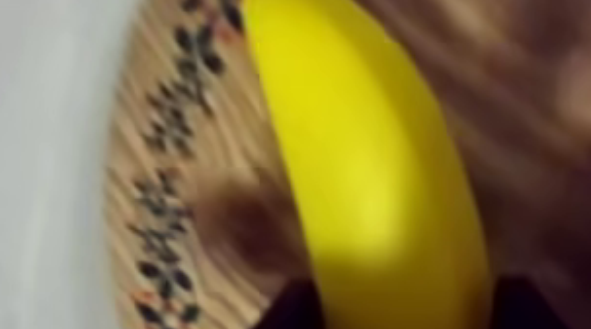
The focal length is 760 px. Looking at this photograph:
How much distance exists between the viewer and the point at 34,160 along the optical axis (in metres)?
0.255

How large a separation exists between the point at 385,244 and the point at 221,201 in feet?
0.331

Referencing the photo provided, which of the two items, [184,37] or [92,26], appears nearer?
[184,37]

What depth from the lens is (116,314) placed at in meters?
0.246

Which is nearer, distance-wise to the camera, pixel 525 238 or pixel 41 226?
pixel 525 238

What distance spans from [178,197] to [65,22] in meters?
0.075

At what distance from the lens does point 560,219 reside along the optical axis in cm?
18.1

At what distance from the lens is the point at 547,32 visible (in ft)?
0.581

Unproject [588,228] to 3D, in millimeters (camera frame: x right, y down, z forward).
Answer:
(72, 16, 178)

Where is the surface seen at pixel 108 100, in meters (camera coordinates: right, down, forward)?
(-0.061, -0.020, 0.238)

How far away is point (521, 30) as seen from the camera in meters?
0.180

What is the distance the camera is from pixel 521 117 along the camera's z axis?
182 millimetres

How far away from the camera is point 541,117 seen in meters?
0.180

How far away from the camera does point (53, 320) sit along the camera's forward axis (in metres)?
0.260

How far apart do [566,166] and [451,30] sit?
4.5 cm

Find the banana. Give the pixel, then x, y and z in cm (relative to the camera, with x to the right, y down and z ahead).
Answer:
(365, 183), at (1.2, 0.3, 12.4)

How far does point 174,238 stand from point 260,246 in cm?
2.7

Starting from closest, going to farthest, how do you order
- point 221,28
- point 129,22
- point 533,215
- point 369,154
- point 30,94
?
point 369,154 → point 533,215 → point 221,28 → point 129,22 → point 30,94

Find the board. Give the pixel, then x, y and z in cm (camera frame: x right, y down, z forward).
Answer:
[541,205], at (6.1, 1.0, 18.3)
